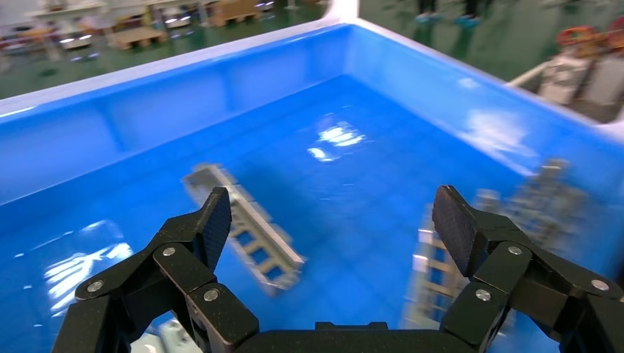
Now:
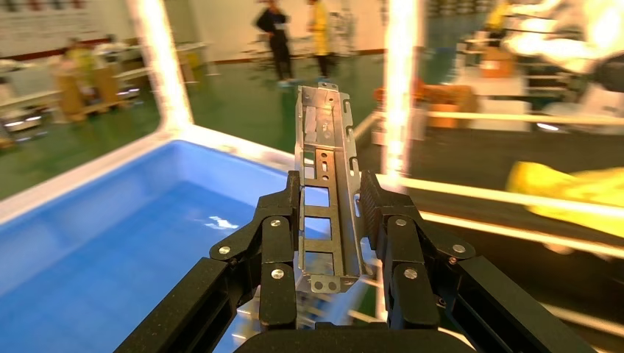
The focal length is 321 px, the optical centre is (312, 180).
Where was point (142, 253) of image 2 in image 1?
[302, 136]
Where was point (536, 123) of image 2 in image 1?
out of view
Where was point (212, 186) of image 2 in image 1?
[380, 85]
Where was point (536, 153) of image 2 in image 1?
out of view
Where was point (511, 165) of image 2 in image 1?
out of view
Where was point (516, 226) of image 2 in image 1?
out of view
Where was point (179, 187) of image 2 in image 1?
[342, 79]
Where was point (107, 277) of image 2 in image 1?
[266, 151]
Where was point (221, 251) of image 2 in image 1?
on the gripper
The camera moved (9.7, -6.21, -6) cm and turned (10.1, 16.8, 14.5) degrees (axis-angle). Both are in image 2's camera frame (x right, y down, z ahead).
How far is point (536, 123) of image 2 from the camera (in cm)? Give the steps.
Same point in image 1: out of view, so can't triangulate
Depth ≈ 145.4 cm
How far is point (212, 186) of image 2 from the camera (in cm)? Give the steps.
Same point in image 1: (380, 85)
Lens distortion: small
Corrected for the turn = (380, 85) rotated by (-10.1, -16.8, -14.5) degrees = (267, 143)
Shift in x = 267 - 212 = 55 px
Pixels from centre = 267 - 312 = -45 px
Depth = (focal length × move right - pixels from centre × move ahead) / shift = (321 × 9.7 - (-45) × (-6)) / 55 = (3113.7 - 270) / 55 = 2843.7 / 55 = 51.7 cm
